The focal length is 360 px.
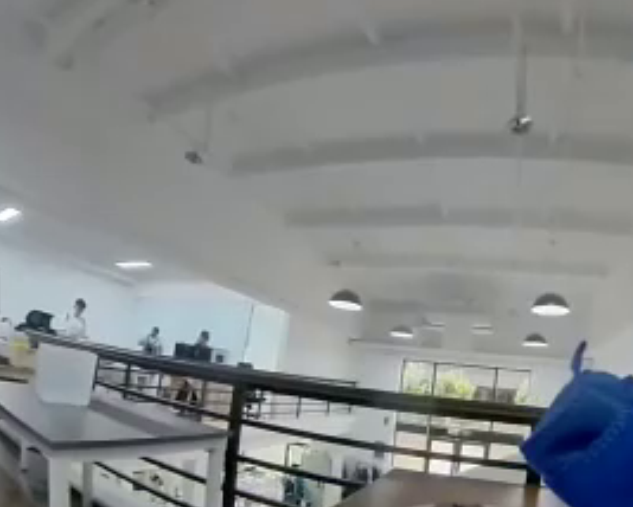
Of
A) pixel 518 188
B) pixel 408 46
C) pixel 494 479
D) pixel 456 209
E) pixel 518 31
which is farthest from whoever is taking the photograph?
pixel 456 209

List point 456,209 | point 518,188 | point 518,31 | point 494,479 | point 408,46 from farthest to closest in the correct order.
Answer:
1. point 456,209
2. point 518,188
3. point 408,46
4. point 518,31
5. point 494,479

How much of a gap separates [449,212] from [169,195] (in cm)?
349.8

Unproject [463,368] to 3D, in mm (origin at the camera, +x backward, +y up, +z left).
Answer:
(-5768, -2023, -2539)

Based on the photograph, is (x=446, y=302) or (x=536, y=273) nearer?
(x=536, y=273)

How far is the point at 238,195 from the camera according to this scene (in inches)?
205.16

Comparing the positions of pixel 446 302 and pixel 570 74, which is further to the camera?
pixel 446 302

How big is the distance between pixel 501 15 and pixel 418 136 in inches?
64.47

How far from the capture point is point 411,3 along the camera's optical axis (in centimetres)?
243.1

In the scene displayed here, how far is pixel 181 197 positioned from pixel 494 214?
3.942 m

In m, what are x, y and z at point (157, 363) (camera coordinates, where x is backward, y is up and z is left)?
(-2.061, -0.585, 0.932)

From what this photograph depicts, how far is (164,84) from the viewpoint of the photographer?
3697 millimetres

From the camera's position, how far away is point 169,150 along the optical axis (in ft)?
14.444

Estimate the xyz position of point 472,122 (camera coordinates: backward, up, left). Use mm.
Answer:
(-3355, 1377, -1460)

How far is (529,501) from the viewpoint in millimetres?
756

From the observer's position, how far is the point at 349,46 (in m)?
2.971

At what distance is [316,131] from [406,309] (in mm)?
3727

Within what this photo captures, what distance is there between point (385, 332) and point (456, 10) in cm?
529.8

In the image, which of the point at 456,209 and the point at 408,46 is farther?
the point at 456,209

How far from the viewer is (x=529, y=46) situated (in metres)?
2.262

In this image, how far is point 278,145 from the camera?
4.467m

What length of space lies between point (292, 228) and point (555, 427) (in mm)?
5904

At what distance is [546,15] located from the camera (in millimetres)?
2088
